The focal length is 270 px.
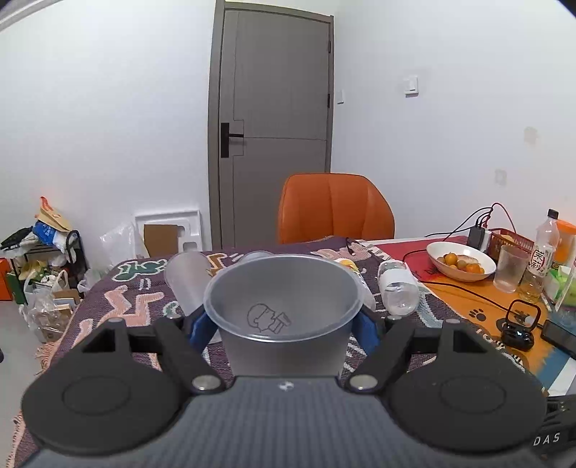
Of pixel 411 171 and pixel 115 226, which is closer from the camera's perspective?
pixel 411 171

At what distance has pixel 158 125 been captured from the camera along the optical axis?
1426mm

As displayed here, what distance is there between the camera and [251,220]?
5.998ft

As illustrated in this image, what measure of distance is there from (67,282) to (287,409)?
1.801 metres

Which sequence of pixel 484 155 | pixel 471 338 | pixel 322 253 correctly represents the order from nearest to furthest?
pixel 471 338
pixel 322 253
pixel 484 155

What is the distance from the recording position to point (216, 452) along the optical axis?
0.120 feet

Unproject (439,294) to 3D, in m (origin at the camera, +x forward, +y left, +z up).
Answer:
(0.477, -0.314, -0.109)

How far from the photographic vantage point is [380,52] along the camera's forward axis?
1.125m

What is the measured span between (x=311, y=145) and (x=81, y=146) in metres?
1.582

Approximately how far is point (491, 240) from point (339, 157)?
4.137ft

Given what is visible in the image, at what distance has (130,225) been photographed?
1.487 metres

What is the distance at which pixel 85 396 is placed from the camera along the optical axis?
4.2 centimetres

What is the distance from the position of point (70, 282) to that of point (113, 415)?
6.000 ft

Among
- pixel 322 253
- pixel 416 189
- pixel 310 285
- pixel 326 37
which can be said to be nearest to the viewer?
pixel 310 285

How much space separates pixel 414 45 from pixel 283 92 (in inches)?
36.61

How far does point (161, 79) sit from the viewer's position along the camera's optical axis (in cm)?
132.0

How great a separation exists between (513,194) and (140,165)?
6.221ft

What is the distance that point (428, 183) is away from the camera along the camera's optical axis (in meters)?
1.024

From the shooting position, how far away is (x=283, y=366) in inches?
4.47

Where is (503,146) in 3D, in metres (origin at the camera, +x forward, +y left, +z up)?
(0.639, -0.737, 0.319)

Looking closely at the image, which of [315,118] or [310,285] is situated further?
[315,118]

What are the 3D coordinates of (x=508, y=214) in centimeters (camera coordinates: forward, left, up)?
(65.3, -73.5, 8.7)

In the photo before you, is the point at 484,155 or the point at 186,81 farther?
the point at 186,81
